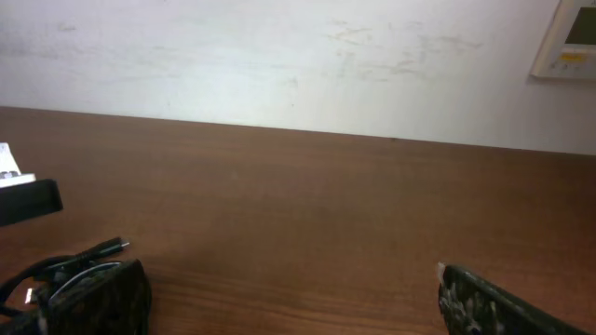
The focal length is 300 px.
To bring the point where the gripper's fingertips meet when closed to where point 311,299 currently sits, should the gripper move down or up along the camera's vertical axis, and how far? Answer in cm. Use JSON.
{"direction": "down", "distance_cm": 8.8}

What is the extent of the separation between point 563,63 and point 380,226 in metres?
0.444

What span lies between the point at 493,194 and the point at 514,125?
0.706ft

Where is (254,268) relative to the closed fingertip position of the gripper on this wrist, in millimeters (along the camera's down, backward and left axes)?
(69, -216, 42)

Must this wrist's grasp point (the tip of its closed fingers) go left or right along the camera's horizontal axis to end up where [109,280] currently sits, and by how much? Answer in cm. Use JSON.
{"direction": "left", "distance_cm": 4.7}

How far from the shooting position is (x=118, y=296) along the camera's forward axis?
0.080 metres

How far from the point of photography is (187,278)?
11.64 inches

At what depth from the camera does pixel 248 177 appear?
18.17 inches

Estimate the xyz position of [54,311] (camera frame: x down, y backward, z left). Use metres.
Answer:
(0.029, -0.061, 0.049)

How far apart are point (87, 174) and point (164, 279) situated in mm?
264

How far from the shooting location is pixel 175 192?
0.423m

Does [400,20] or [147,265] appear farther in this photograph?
[400,20]

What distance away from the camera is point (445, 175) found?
0.491m

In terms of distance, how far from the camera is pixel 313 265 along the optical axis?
0.317 m

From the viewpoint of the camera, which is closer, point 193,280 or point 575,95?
point 193,280

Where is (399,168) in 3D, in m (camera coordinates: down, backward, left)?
(0.002, -0.503, -0.174)

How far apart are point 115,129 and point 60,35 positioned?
0.215m

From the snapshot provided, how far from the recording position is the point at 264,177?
1.520 feet

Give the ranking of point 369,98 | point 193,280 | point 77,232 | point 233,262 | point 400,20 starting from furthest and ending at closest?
1. point 369,98
2. point 400,20
3. point 77,232
4. point 233,262
5. point 193,280

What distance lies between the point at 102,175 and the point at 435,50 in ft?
1.915

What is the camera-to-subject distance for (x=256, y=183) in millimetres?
447

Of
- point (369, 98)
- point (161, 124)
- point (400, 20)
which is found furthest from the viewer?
point (161, 124)

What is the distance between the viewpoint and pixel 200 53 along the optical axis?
577 millimetres

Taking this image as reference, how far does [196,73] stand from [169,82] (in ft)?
0.209

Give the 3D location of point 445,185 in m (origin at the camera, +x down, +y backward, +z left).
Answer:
(0.028, -0.465, -0.232)

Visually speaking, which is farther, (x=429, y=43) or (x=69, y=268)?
(x=429, y=43)

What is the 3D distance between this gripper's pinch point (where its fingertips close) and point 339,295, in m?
0.214
